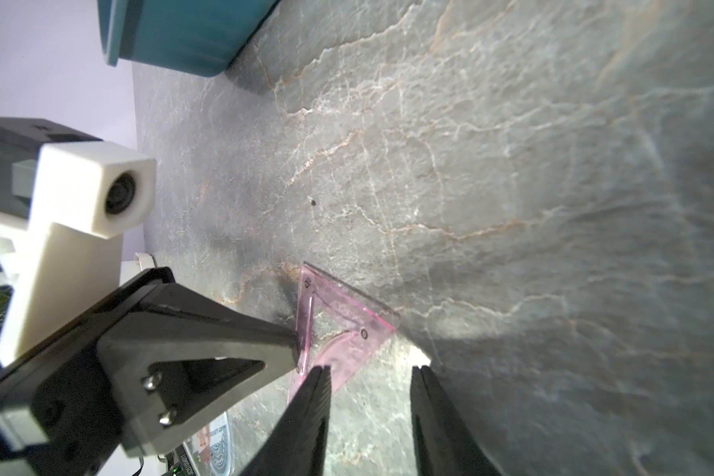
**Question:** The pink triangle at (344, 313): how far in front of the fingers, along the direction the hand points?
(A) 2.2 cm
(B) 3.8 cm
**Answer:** B

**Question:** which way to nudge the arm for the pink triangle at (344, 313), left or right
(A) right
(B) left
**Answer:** B

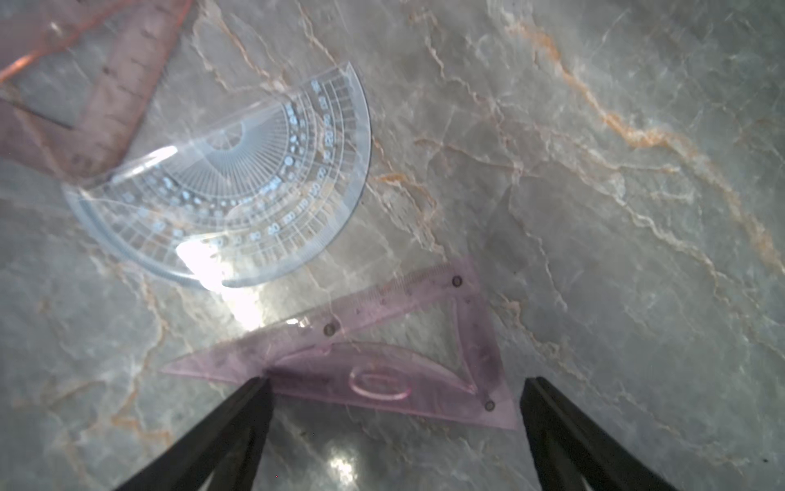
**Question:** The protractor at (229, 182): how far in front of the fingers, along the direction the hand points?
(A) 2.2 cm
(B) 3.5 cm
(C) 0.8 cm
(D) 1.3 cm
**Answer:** B

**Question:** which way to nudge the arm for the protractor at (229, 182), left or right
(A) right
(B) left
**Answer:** B

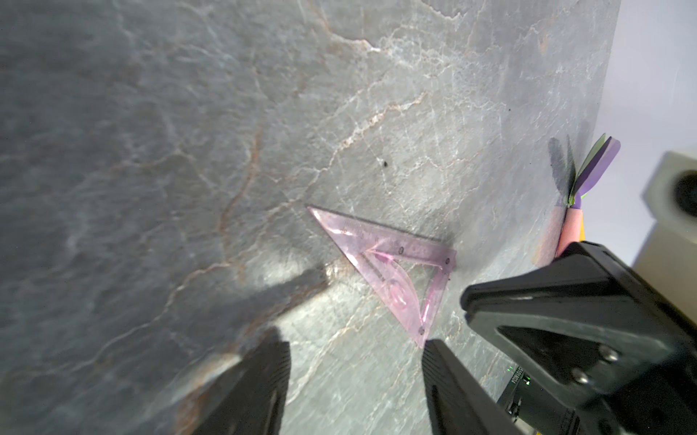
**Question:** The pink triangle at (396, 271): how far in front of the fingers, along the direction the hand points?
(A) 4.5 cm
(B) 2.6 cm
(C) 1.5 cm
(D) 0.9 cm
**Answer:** A

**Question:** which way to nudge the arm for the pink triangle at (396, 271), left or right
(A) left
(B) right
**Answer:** B

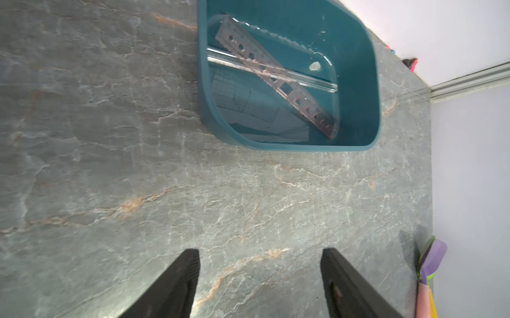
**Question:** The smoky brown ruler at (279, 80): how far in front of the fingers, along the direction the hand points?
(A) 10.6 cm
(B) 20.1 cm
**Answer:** B

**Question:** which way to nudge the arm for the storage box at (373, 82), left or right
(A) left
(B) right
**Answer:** B

